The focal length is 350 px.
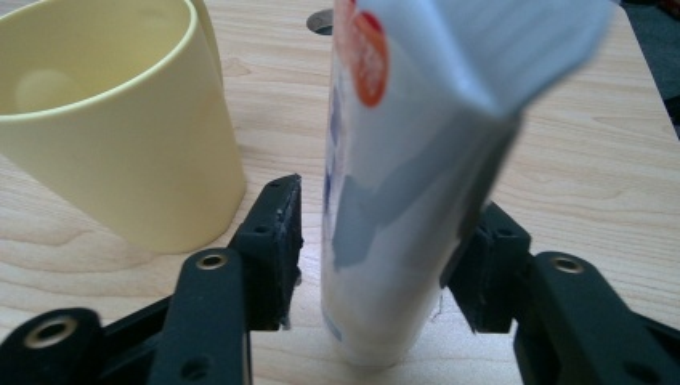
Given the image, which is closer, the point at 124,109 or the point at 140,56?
the point at 124,109

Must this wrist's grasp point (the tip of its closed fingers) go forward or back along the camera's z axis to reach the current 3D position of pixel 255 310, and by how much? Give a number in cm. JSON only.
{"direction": "back", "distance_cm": 3.3}

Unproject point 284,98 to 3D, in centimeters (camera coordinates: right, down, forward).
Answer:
(-4.0, -6.8, 25.5)

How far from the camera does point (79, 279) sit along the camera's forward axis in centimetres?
17.8

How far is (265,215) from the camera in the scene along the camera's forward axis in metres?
0.082

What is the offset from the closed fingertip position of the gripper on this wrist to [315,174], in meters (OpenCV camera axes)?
(-0.023, -0.017, 0.098)

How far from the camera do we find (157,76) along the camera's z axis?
0.110m

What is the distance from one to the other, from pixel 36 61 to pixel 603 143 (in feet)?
0.989

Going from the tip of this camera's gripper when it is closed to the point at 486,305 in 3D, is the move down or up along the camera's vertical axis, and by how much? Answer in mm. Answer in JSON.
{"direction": "down", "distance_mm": 20}

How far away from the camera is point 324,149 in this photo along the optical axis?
22.2 cm

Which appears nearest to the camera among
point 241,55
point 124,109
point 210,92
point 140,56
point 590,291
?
point 590,291

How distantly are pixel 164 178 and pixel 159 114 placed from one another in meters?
0.030

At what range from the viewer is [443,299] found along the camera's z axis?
0.163 meters

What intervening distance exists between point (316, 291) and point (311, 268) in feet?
0.040

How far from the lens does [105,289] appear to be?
0.570 ft

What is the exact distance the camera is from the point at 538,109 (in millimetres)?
234

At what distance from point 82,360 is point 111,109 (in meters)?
0.079

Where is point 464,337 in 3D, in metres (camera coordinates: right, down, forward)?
(0.055, 0.064, 0.152)

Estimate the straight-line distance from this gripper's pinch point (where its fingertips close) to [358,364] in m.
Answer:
0.075

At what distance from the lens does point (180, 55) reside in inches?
4.54

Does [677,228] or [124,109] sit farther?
[677,228]

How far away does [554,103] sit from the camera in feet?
0.781

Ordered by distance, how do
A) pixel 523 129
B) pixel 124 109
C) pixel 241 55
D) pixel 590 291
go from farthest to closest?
pixel 241 55 > pixel 523 129 > pixel 124 109 > pixel 590 291

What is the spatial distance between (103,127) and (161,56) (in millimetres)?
77

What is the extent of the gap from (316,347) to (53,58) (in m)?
0.171

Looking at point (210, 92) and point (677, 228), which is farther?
point (677, 228)

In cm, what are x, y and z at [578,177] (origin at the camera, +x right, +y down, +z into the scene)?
(13.8, -0.9, 20.0)
